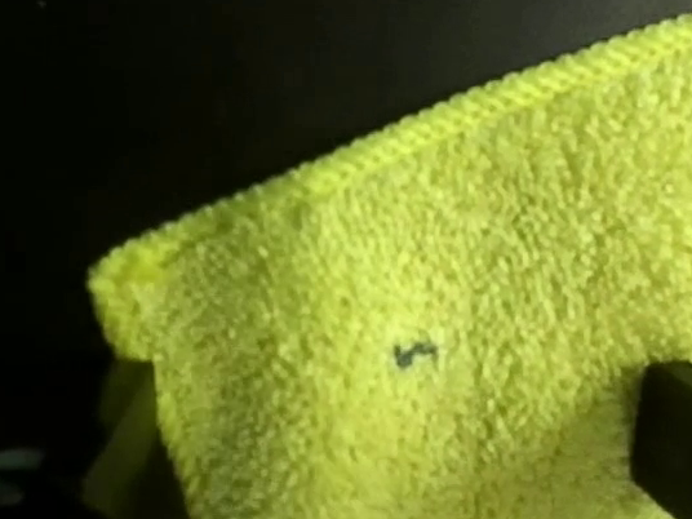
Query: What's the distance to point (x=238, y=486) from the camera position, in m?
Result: 0.154 m.
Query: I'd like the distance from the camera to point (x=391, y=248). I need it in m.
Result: 0.154 m.
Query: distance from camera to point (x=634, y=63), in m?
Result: 0.157 m.
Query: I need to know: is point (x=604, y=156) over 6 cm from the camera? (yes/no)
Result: Yes.
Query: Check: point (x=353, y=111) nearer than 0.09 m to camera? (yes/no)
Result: No.
